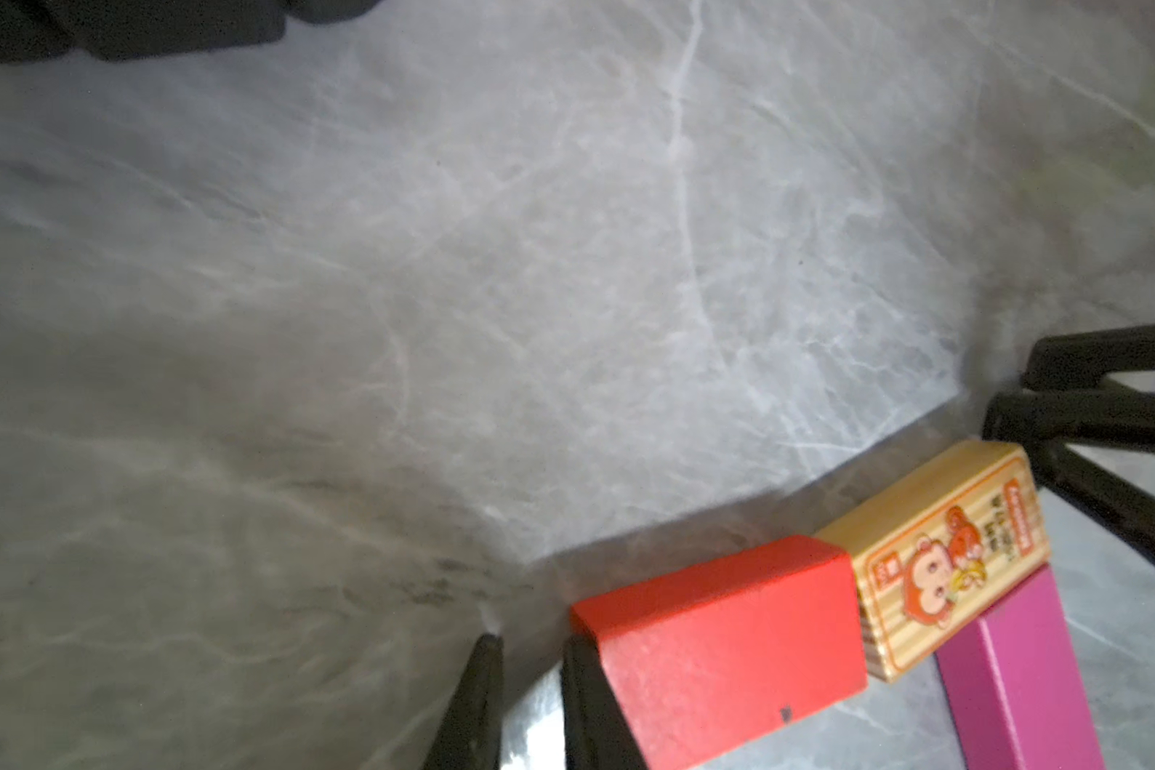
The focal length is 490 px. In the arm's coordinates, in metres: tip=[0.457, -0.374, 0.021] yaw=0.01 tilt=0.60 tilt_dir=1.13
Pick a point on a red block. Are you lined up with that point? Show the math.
Red block: at (727, 655)
Spot straight below the gripper: (524, 654)
Offset right in the picture ≈ 0.037 m
Offset up in the picture ≈ 0.002 m
Picture right, in the arm's axes = (cos(yaw), sin(yaw)) = (cos(0.01), sin(0.01)) = (1.000, 0.010)
Picture up, in the arm's axes = (-sin(yaw), cos(yaw)) = (-0.010, 1.000)
Move = offset right · picture right + offset up · picture up = 0.037 · (1.000, 0.010) + 0.002 · (-0.010, 1.000) = (0.037, 0.002) m
New position = tip + move = (0.457, -0.374) + (0.037, 0.002) = (0.494, -0.372) m
Length of the move = √(0.037² + 0.002²) = 0.037 m
Lined up (within 0.02 m)? 0.037 ≥ 0.02, so no
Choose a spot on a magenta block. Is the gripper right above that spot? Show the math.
Magenta block: at (1023, 709)
Spot straight below the gripper: (524, 654)
Offset right in the picture ≈ 0.122 m
Offset up in the picture ≈ -0.022 m
Picture right, in the arm's axes = (cos(yaw), sin(yaw)) = (cos(0.01), sin(0.01)) = (1.000, 0.010)
Picture up, in the arm's axes = (-sin(yaw), cos(yaw)) = (-0.010, 1.000)
Move = offset right · picture right + offset up · picture up = 0.122 · (1.000, 0.010) + (-0.022) · (-0.010, 1.000) = (0.122, -0.021) m
New position = tip + move = (0.457, -0.374) + (0.122, -0.021) = (0.579, -0.395) m
Length of the move = √(0.122² + (-0.021)²) = 0.124 m
Lined up (within 0.02 m)? 0.124 ≥ 0.02, so no
